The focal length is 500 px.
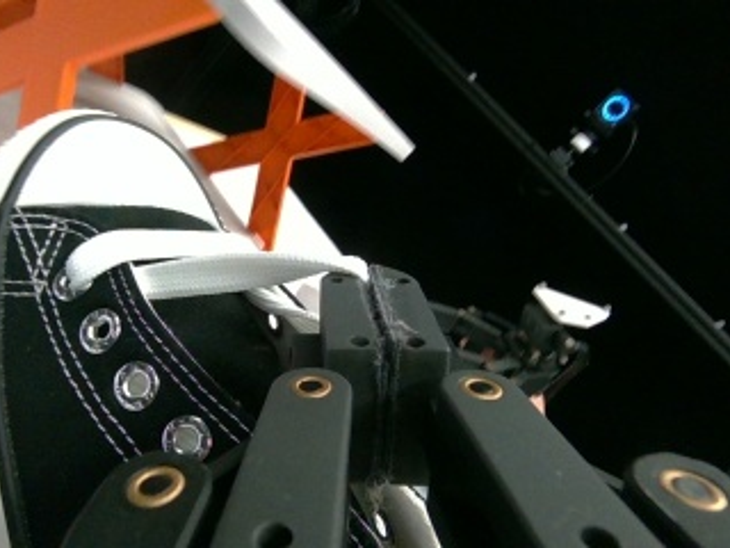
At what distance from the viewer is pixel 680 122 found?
1.248m

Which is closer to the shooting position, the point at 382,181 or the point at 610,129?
the point at 610,129

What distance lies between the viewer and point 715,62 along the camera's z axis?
121.9 centimetres

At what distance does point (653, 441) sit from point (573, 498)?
4.869 feet

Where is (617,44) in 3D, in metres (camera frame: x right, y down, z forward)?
(0.621, -0.570, 1.282)

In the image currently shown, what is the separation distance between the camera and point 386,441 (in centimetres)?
8.7

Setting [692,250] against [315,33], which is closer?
[692,250]

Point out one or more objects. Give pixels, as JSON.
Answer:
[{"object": "white lace", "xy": [215, 272]}]

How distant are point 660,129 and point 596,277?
0.386 metres

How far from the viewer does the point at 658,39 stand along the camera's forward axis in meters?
1.253

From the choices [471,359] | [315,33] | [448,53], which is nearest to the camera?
[471,359]

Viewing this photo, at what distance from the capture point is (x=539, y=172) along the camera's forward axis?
4.412 feet

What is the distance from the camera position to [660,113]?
1.261 m

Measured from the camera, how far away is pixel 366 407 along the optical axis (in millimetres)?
85

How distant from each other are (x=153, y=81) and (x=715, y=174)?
1.642 meters

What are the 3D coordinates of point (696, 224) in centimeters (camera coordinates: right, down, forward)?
(78.6, -11.7, 124.9)

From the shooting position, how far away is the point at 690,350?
4.102 ft

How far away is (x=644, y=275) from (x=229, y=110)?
4.282 feet
